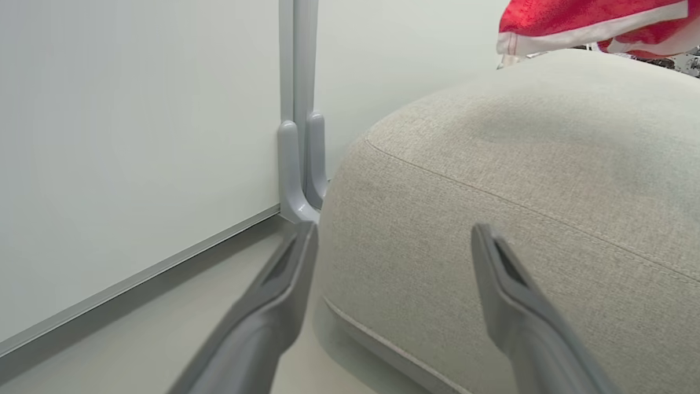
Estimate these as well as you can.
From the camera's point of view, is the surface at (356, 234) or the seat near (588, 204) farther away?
The surface at (356, 234).
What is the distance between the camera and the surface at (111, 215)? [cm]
49.7 cm.
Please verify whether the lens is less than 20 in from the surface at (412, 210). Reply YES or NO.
YES.
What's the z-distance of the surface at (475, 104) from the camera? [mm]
457 mm.
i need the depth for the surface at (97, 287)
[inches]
20.3 in.
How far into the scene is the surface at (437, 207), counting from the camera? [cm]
35.5 cm.
